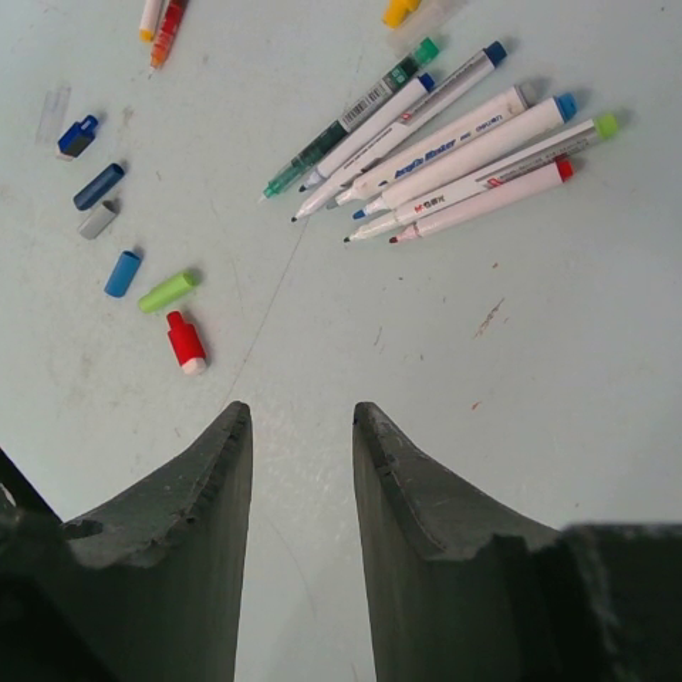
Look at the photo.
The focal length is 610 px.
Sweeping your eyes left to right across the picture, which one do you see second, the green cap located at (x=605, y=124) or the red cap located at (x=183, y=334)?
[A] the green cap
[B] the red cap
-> A
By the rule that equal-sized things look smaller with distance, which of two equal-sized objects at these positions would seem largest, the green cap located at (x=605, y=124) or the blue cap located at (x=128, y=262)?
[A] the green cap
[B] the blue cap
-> A
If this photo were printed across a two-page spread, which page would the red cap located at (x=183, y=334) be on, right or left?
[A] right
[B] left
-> B
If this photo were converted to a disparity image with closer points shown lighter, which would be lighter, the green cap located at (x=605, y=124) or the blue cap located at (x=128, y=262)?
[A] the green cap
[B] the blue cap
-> A
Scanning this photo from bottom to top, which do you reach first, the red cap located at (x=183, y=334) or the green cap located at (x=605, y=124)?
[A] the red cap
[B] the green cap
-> A
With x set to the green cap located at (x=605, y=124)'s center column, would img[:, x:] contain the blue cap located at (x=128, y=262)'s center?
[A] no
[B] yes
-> A
